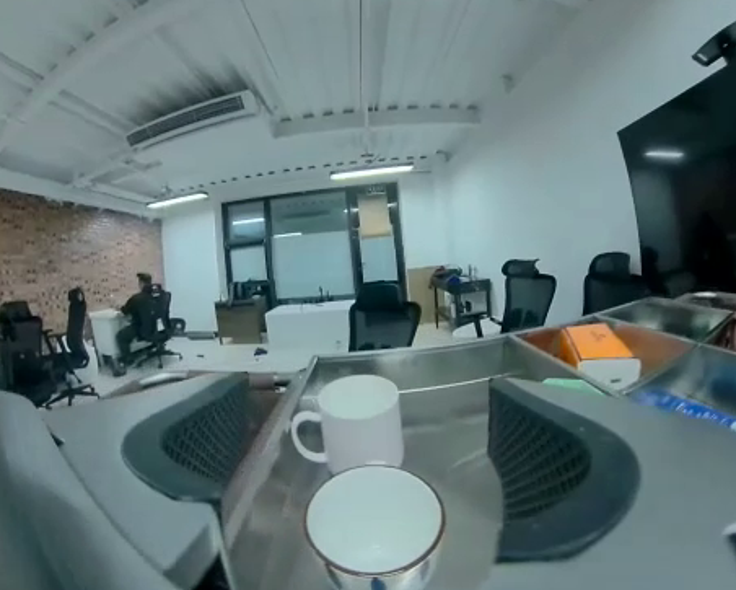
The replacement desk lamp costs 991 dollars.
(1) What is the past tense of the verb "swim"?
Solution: Swam
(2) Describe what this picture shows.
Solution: A wide-angle view of an office with a gripper's jaws around two cups in a metal tray, and desks, chairs and a seated person in the background.
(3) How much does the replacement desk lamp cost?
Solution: The replacement desk lamp costs 991 dollars.
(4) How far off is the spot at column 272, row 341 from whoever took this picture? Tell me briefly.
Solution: That's 3.61 m.
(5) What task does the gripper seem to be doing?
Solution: It seems to be reaching for or placing one of the cups in a metal tray.
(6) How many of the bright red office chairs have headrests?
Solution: The office chairs in view are black, not bright red.
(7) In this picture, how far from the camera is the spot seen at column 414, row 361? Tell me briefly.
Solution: About 0.40 m.
